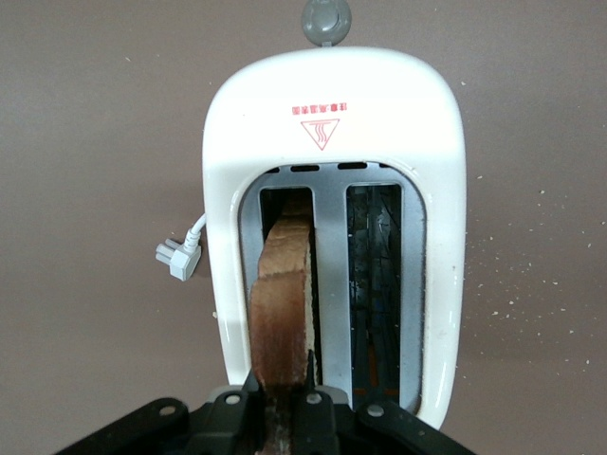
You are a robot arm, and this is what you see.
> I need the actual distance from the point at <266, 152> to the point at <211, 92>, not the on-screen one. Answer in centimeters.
18.9 centimeters.
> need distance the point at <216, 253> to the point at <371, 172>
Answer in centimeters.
8.5 centimeters.
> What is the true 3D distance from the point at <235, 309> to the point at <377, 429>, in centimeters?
10.6 centimeters.
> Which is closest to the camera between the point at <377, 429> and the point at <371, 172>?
The point at <377, 429>.
